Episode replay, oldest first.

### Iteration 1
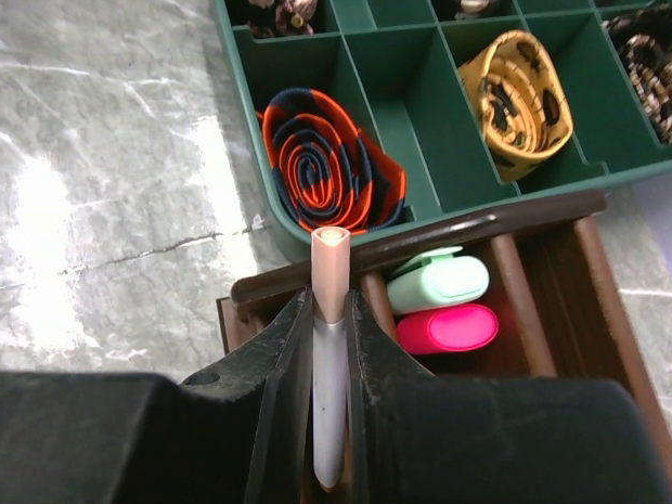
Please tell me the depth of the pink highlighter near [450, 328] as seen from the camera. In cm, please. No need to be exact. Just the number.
14
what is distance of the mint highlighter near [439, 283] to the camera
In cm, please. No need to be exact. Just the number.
13
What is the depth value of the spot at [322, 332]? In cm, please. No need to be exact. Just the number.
15
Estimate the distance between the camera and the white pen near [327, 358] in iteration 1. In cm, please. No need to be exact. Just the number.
15

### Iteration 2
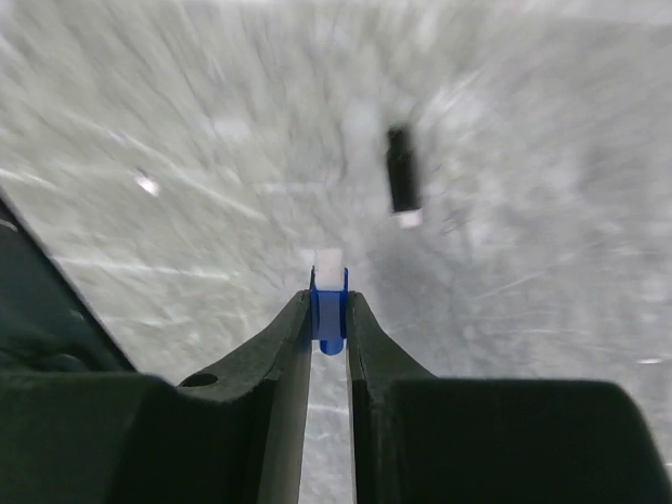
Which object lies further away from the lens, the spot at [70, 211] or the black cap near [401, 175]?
spot at [70, 211]
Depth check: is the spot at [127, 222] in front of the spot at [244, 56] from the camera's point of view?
nope
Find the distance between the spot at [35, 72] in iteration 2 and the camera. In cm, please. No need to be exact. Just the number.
17
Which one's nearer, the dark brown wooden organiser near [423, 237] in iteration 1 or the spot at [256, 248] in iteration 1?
dark brown wooden organiser near [423, 237] in iteration 1

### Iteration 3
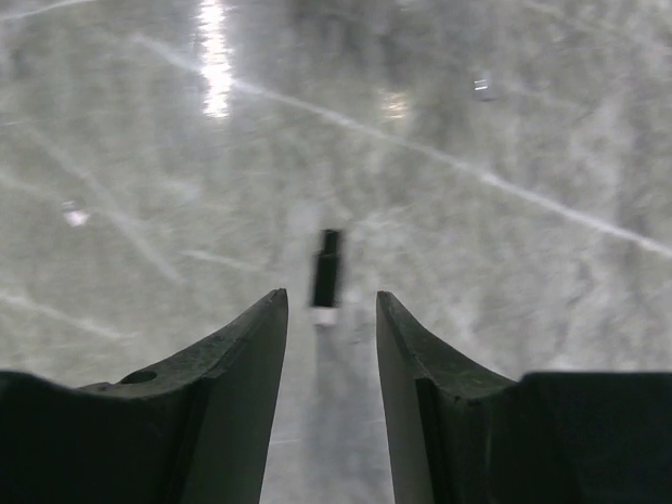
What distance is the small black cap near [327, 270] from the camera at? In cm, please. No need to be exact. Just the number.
19
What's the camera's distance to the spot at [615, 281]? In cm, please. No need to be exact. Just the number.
19

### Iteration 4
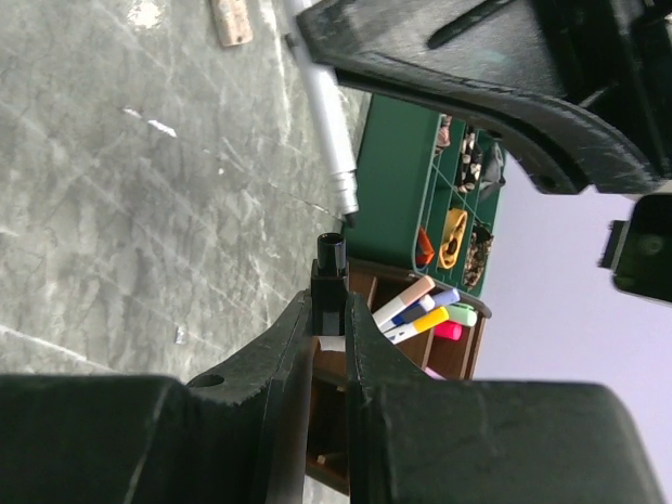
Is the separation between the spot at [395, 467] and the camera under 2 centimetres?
nope
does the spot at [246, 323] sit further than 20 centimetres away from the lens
yep
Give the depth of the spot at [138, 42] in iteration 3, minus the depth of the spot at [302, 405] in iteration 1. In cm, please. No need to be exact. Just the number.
7
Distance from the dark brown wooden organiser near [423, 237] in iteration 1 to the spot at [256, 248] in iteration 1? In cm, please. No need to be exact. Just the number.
14
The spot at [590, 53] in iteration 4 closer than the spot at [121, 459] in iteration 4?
nope
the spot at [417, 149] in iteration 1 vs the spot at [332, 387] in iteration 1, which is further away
spot at [417, 149] in iteration 1
